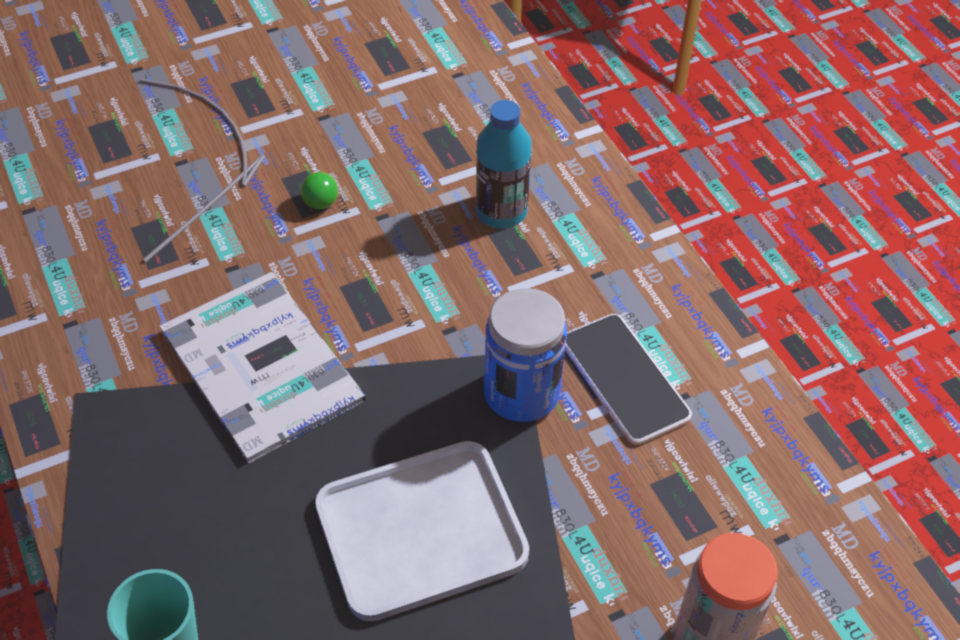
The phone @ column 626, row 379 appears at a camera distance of 1.25m.
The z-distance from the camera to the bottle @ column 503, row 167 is 1.31m.
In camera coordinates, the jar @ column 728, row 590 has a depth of 0.97m.
